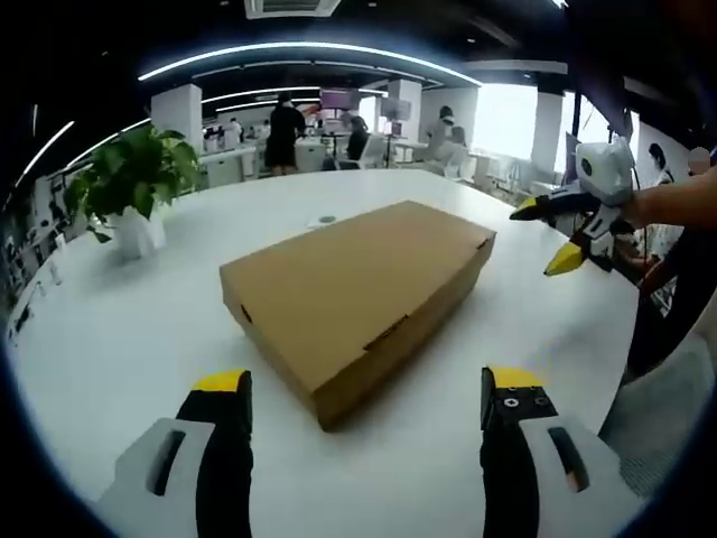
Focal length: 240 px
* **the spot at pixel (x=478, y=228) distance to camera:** 29.2cm
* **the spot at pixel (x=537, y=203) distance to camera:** 25.5cm
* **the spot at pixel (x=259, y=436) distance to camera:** 14.5cm
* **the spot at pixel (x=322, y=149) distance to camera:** 277.6cm
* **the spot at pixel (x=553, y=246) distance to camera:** 49.2cm
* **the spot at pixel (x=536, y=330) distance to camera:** 25.4cm
